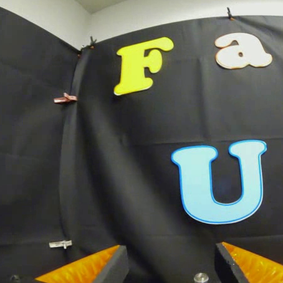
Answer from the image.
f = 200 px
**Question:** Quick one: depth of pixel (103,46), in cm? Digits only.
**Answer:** 108.2

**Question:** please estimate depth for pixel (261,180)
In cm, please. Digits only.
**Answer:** 54.5

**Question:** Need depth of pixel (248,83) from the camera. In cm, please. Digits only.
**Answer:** 64.2

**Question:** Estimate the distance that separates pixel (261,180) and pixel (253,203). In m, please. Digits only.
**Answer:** 0.086

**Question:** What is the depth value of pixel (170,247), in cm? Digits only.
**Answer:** 61.3

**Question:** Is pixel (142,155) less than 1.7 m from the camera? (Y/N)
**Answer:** Y

